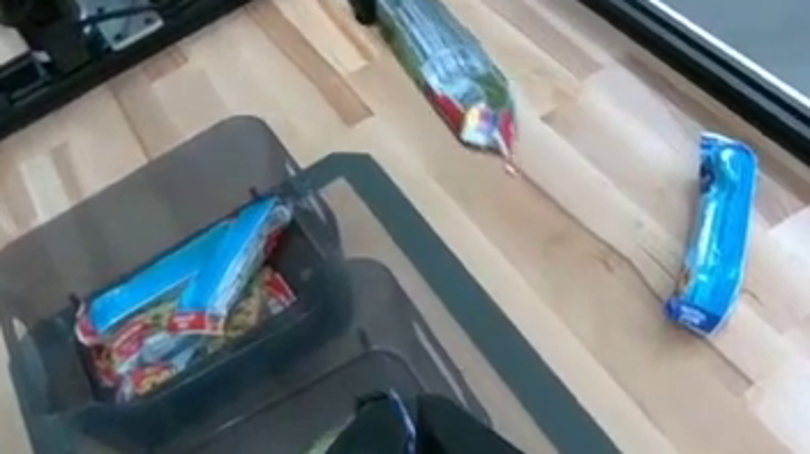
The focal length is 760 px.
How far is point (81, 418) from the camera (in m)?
0.392
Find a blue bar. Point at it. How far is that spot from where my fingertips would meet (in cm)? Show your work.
Where the fingertips would meet: pixel (424, 435), depth ≈ 10.9 cm
Blue bar: pixel (714, 236), depth ≈ 42.3 cm
Ahead = object depth − fingertip depth = 42.3 − 10.9 = 31.4 cm
Right of the fingertips ≈ 19.4 cm
Down from the fingertips ≈ -5.8 cm
Straight-line distance = √(ahead² + right² + down²) = √(31.4² + 19.4² + (-5.8)²) = 37.4 cm
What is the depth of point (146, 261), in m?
0.525
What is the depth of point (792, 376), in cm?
39.4
